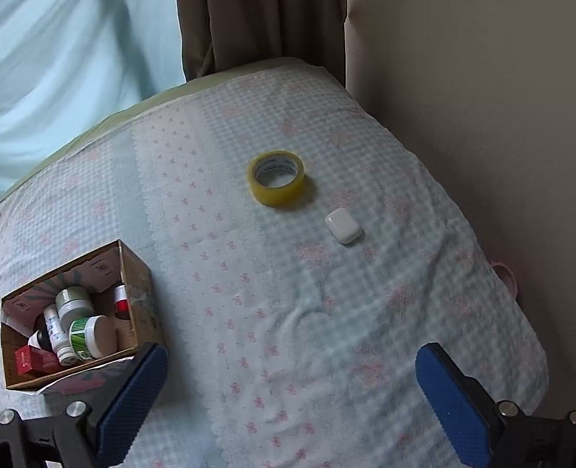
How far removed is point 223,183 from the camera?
0.521 metres

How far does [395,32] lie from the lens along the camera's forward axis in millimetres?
569

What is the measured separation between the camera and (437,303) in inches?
15.08

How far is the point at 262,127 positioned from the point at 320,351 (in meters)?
0.451

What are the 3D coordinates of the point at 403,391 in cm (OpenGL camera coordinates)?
(15.4, -20.5, -32.3)

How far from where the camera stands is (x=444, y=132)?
1.920 feet

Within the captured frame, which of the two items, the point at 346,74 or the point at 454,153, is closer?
the point at 454,153

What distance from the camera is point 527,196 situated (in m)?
0.418

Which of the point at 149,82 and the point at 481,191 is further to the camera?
the point at 149,82

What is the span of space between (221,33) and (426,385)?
853 millimetres

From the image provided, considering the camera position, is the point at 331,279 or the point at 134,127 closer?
the point at 331,279

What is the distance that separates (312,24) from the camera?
720 mm

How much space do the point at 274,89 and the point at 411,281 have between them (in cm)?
53.3

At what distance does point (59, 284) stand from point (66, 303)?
0.140ft

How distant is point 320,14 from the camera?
26.26 inches

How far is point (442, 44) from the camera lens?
46.2cm

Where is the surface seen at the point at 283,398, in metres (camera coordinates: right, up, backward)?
(-0.006, -0.214, -0.340)
